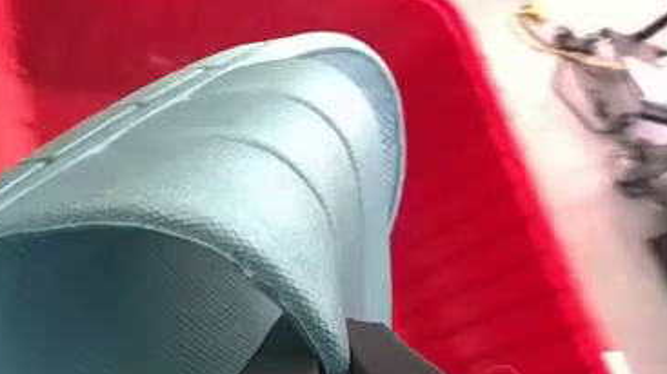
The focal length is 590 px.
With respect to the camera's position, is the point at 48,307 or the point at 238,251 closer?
the point at 238,251

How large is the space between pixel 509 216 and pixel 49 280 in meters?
0.469

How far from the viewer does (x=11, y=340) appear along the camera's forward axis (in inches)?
4.58

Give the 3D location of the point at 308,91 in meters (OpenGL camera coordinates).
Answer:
(-0.006, 0.020, -0.130)

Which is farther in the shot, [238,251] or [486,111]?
[486,111]

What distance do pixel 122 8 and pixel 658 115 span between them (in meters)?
3.153

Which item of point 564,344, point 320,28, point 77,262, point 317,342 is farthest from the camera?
point 320,28

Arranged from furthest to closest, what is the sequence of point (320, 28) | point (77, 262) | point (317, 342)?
point (320, 28) > point (77, 262) > point (317, 342)

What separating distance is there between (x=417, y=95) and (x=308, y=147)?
0.526m

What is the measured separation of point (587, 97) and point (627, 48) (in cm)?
49.0

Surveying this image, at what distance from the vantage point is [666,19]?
324.4 centimetres

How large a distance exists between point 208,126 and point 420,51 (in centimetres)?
53.2

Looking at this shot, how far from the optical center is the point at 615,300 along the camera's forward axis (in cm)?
241.8

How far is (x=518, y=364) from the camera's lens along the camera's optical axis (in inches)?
20.71

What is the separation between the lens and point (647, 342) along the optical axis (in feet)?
7.894

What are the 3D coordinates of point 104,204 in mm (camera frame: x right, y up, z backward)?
(-37, -3, -92)

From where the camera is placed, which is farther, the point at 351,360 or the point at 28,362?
the point at 28,362

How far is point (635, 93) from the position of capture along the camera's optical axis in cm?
312.5

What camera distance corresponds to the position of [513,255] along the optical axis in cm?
53.2

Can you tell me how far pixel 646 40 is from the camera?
3.418 metres

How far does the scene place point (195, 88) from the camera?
0.401ft

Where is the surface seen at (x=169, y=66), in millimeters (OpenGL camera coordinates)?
(-156, 114, -554)

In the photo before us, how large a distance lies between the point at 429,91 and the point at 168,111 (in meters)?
0.520
